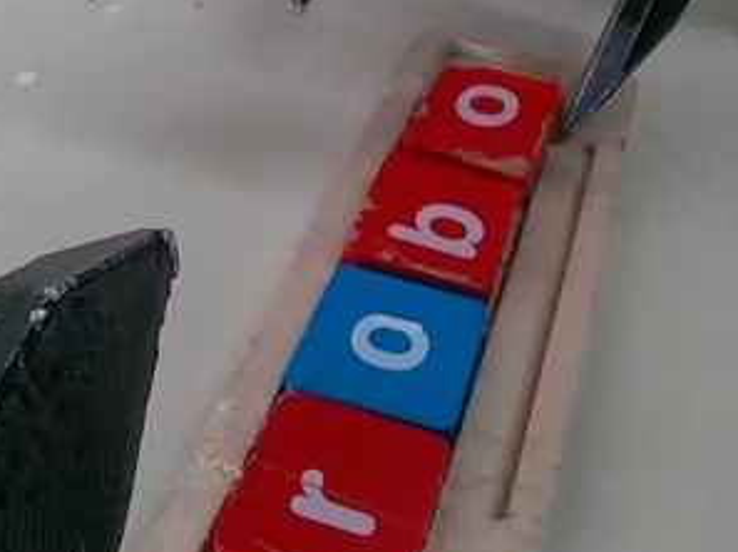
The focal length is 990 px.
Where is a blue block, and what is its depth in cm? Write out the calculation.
Position in the image: (391, 346)
Opposite edges: (309, 323), (474, 370)
Size in the image = √((474 − 309)² + (370 − 323)²) = 172 px
Actual size ≈ 3.1 cm
Distance from the camera = focal length × actual size / size in the image = 990 × 3.1 / 172 = 17.8 cm
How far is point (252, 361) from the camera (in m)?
0.176
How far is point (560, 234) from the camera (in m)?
0.210
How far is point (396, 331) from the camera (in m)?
0.182
